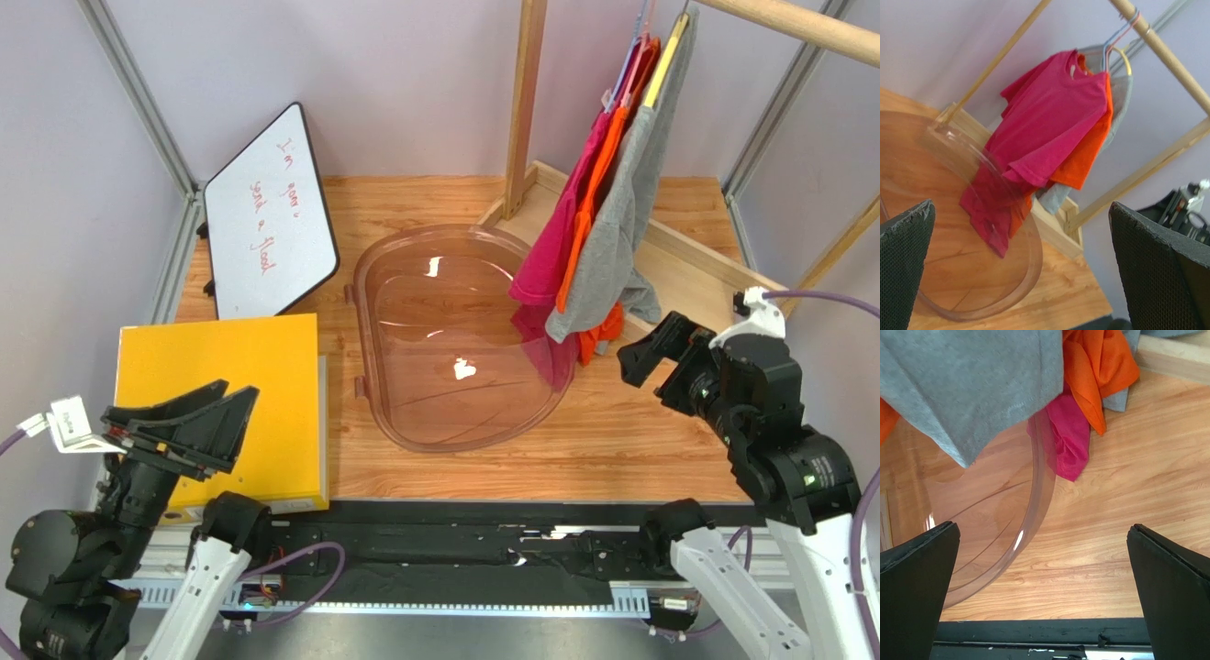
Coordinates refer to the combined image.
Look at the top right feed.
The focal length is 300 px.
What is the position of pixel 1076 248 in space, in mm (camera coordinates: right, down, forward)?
(93, 252, 902)

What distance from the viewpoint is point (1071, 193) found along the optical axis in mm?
1094

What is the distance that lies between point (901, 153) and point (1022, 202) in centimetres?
29.8

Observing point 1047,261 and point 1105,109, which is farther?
point 1047,261

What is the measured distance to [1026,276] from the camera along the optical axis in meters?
0.56

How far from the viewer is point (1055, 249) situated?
89.3 cm

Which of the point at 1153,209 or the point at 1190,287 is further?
the point at 1153,209

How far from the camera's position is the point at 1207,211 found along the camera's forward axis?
32.49 inches

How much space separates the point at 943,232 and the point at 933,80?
1.516 ft

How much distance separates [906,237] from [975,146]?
0.63 m

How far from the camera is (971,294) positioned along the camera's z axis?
56.1 cm

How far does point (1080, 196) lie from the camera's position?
41.85 inches

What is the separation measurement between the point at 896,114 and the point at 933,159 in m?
0.15

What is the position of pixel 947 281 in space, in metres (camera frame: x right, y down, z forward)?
(-0.182, 0.217, 0.540)

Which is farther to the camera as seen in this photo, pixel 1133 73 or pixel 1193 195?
pixel 1133 73

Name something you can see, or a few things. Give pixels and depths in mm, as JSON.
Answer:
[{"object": "pink shirt", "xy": [1049, 120], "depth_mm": 650}]

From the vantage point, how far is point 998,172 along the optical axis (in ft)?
2.36

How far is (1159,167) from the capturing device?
2.804 feet
